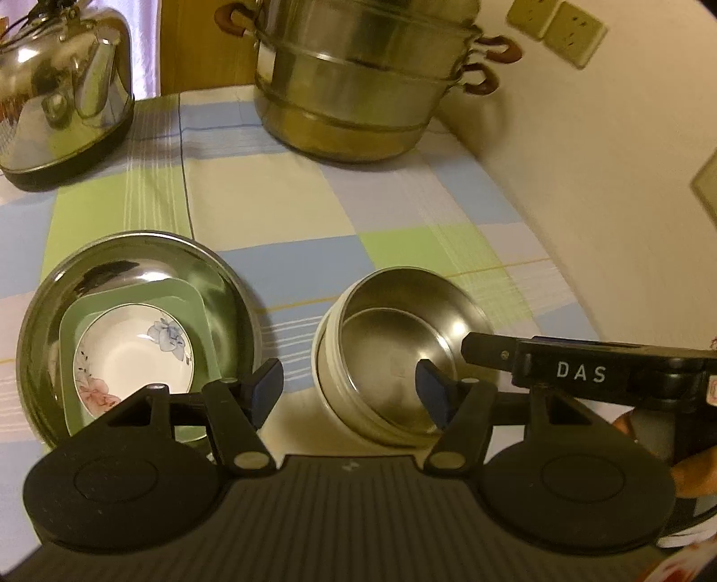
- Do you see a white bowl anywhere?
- Yes
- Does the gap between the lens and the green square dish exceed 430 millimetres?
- No
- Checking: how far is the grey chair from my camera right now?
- No grey chair visible
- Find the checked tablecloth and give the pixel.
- column 269, row 196
